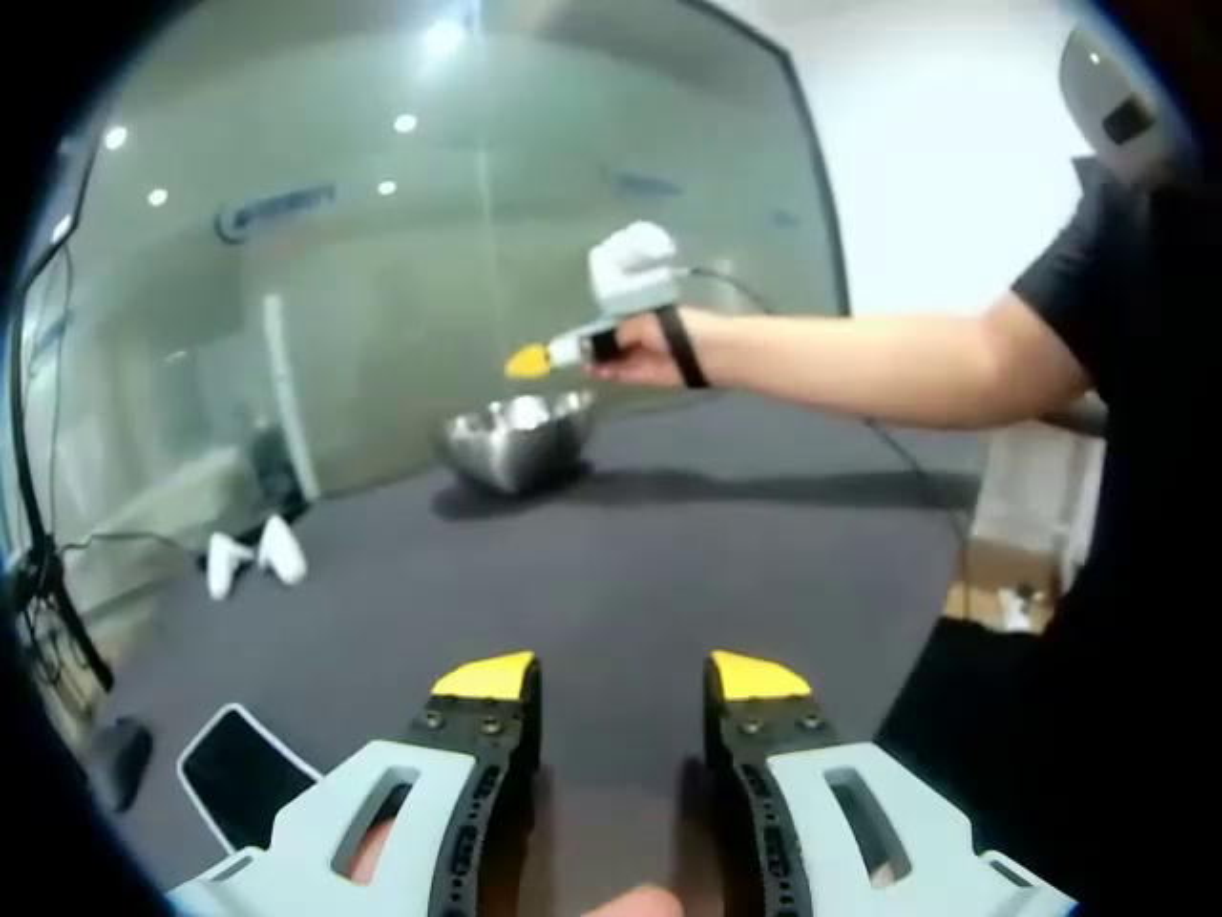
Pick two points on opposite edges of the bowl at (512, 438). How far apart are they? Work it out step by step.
True size ≈ 16.5 cm
Opposite edges: (451, 468), (592, 416)
Size in the image = √((592 − 451)² + (468 − 416)²) = 150 px
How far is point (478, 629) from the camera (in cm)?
23.9
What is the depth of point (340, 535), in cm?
40.1
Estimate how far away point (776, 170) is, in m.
1.045
